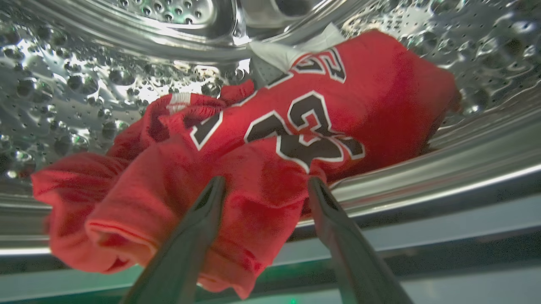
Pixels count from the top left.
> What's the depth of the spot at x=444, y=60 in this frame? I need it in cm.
20.7 cm
